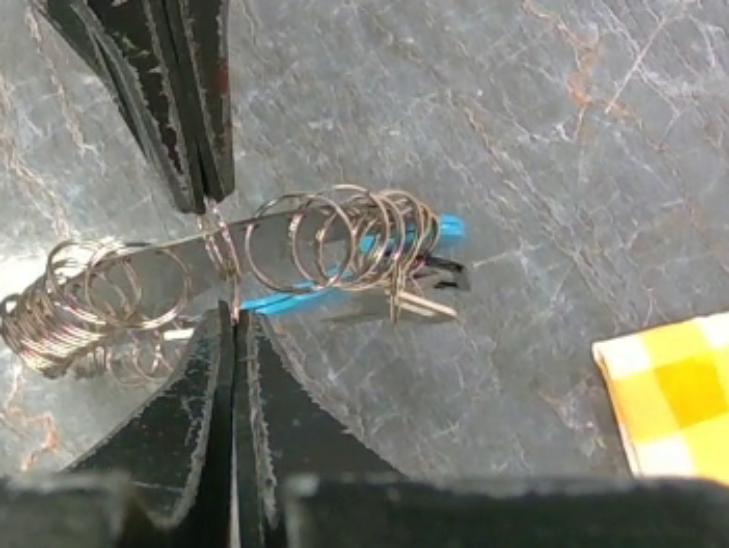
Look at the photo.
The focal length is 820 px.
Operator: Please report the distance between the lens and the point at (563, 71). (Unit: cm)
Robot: about 37.9 centimetres
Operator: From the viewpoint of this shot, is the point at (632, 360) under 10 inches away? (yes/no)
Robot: no
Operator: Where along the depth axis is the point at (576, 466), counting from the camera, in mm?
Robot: about 338 millimetres
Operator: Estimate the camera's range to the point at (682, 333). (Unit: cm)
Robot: about 34.9 centimetres
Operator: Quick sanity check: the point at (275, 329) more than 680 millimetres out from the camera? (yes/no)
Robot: no
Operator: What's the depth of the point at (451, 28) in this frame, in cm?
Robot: about 37.5 centimetres
